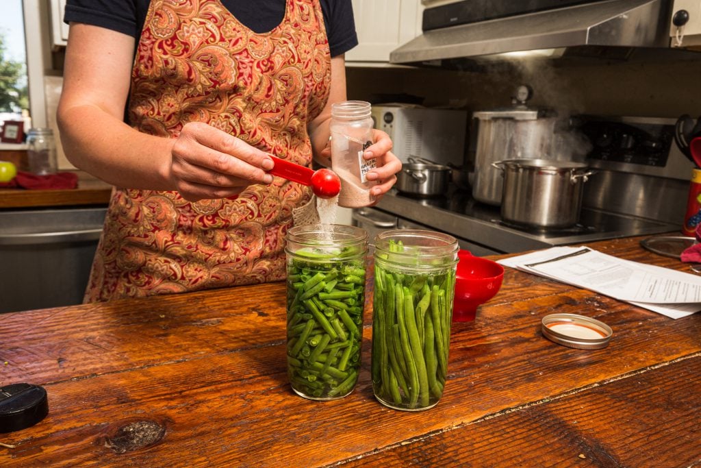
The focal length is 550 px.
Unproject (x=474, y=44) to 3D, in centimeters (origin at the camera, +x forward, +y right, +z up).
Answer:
(191, 43, 66)

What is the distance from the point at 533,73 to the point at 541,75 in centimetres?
4

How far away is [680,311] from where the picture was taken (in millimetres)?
948

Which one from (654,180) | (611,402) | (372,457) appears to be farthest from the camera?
(654,180)

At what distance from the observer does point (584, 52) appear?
73.2 inches

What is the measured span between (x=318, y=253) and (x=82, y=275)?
200 cm

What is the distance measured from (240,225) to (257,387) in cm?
54

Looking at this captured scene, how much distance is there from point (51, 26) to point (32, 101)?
0.38 m

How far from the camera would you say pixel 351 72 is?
10.4ft

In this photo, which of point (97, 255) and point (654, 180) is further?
point (654, 180)

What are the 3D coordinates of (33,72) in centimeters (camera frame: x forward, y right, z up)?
(270, -157, 79)

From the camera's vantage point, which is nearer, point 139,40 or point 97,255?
point 139,40

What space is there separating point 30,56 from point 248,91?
2207 mm

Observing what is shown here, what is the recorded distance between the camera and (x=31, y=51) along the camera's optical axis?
2.68 metres

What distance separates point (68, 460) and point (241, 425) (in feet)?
0.53

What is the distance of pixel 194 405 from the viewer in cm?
61

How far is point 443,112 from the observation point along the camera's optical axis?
2.56 meters

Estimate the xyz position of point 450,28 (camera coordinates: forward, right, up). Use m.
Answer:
(2.26, 0.41, 0.85)

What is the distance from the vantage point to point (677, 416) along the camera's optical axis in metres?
0.62

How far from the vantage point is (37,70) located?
2.70 meters

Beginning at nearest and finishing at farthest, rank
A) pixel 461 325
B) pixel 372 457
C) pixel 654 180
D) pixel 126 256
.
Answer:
pixel 372 457
pixel 461 325
pixel 126 256
pixel 654 180

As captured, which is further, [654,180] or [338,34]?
[654,180]

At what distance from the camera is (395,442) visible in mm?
549
